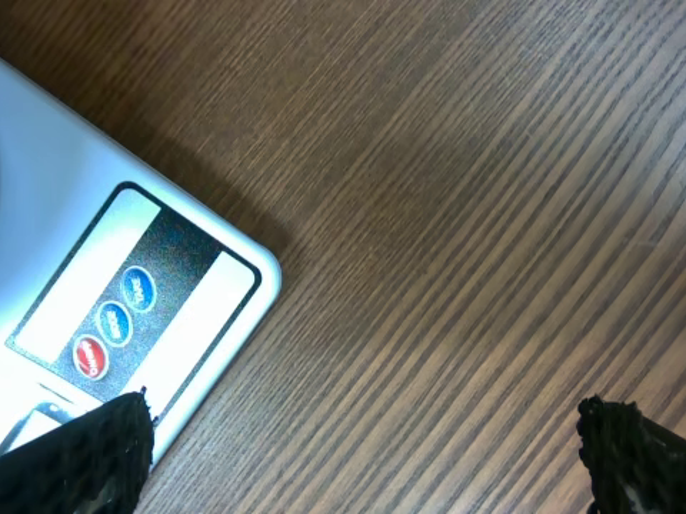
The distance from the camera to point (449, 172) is 6.8 in.
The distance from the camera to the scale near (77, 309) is 6.2 in.
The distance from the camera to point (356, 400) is 7.0 in.
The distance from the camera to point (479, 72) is 6.7 in.
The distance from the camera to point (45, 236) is 6.1 in.
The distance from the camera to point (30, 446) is 2.8 in.
